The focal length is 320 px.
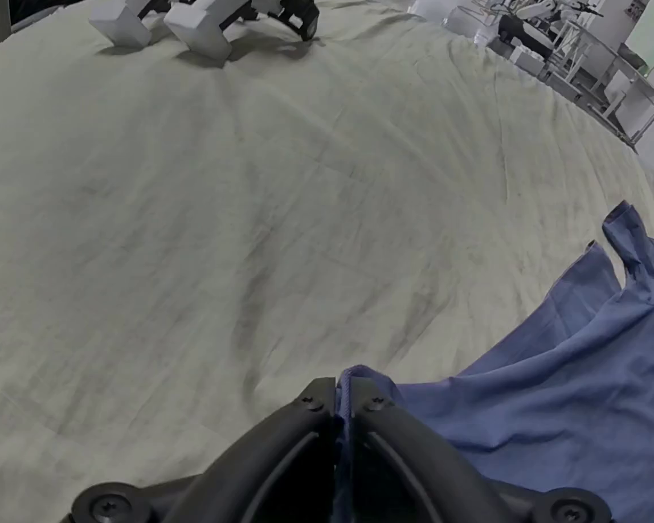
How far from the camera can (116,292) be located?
18.4 centimetres

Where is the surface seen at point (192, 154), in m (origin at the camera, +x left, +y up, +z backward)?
(0.116, 0.090, -0.253)

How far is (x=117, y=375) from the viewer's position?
0.525 ft

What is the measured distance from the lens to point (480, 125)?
381 millimetres

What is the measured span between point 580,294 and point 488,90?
1.299ft

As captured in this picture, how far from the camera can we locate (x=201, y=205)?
22.9cm

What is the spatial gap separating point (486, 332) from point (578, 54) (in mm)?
4630

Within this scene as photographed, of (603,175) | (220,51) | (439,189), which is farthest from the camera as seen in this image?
(603,175)

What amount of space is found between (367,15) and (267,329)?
68.6 centimetres

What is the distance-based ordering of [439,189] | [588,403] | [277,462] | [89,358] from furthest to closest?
[439,189] > [588,403] > [89,358] > [277,462]

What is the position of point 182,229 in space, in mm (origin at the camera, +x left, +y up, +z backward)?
(103, 22, -216)

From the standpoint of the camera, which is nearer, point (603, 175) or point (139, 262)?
point (139, 262)

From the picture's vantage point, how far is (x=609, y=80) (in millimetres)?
2880

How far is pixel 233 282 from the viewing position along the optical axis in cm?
20.4

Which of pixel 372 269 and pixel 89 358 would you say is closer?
pixel 89 358

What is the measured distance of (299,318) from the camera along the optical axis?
0.660 ft

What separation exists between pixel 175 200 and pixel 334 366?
165 millimetres

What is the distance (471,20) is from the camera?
3009 millimetres

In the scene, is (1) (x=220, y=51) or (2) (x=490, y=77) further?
(2) (x=490, y=77)

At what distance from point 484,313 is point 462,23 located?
4.034m

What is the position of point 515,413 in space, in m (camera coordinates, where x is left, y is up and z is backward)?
(-0.127, -0.107, -0.182)

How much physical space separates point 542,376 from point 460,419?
7.8cm

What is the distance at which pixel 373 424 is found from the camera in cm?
7.9
